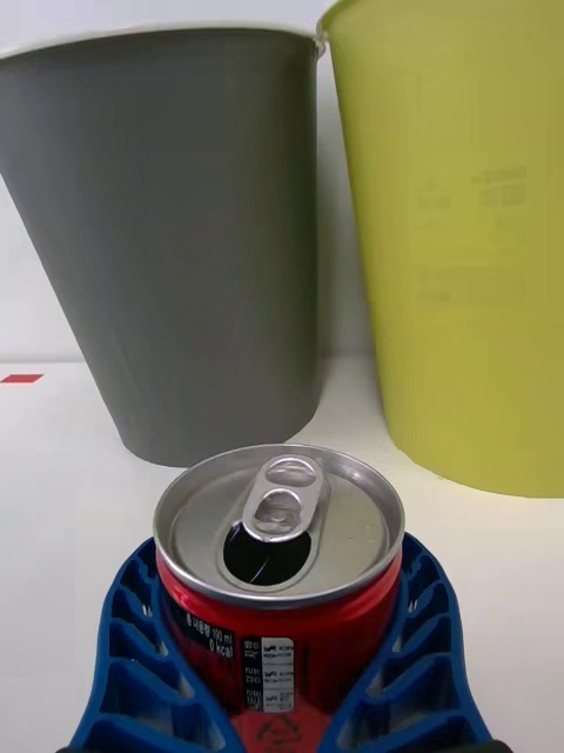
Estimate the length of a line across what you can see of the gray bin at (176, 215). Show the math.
Real size ≈ 23.4 cm
Edge pixels: (159, 32), (159, 462)
Apparent size = 462 - 32 = 430 px
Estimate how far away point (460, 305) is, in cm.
20.2
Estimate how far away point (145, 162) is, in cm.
20.7
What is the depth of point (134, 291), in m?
0.242
